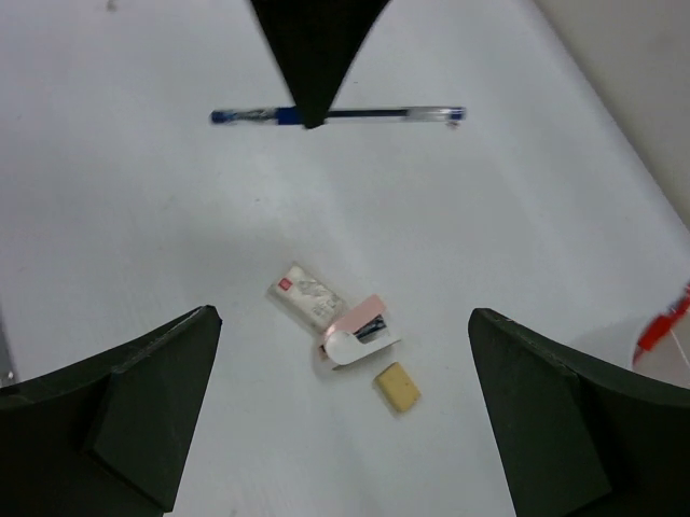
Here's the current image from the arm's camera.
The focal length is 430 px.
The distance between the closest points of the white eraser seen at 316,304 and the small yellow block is 5.4 cm.
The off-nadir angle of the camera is 28°.
